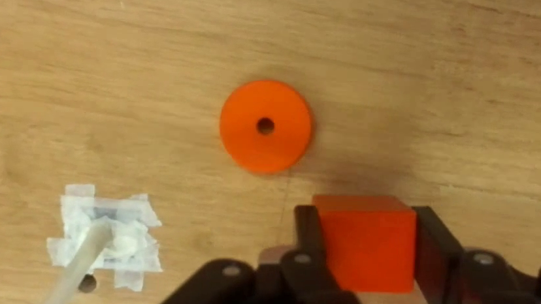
Where in the image do you see an orange block, and how far from the camera (in inches)?
=> (370,265), 6.2 inches
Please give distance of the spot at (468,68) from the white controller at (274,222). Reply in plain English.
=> The camera can't see the white controller from here.
